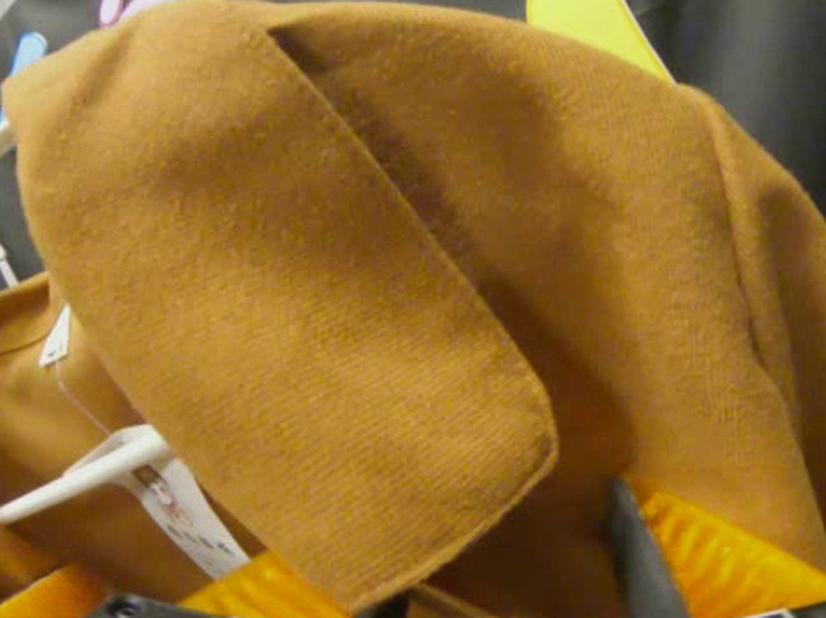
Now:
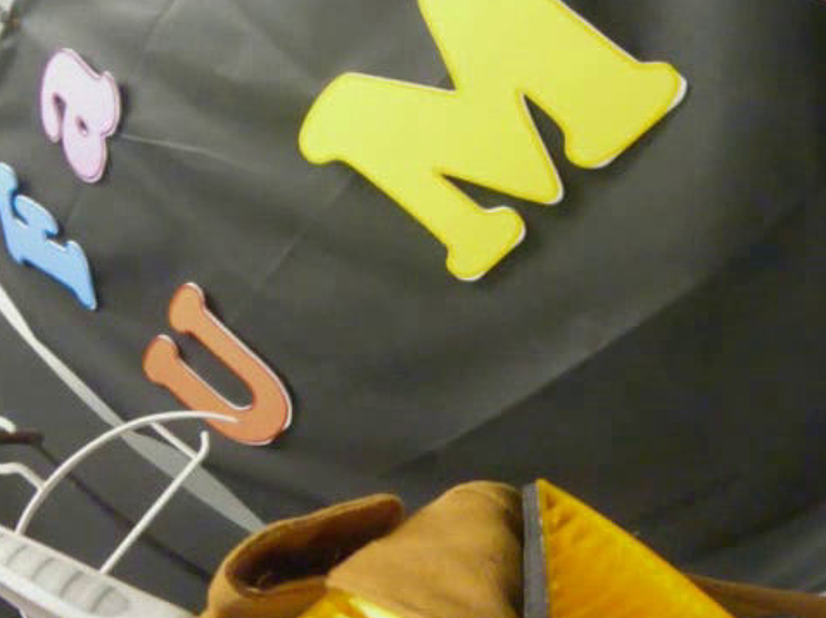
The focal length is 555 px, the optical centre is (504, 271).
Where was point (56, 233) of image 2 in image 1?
hidden
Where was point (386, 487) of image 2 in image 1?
hidden
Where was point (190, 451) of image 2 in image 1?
hidden
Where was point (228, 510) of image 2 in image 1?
hidden
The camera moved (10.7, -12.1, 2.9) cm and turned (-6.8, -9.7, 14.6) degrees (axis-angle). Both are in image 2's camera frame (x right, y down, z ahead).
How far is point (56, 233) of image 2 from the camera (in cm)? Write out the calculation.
Same point in image 1: hidden, so can't triangulate
Depth ≈ 71.9 cm
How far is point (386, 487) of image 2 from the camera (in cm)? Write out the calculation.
Same point in image 1: hidden, so can't triangulate
Depth ≈ 78.7 cm
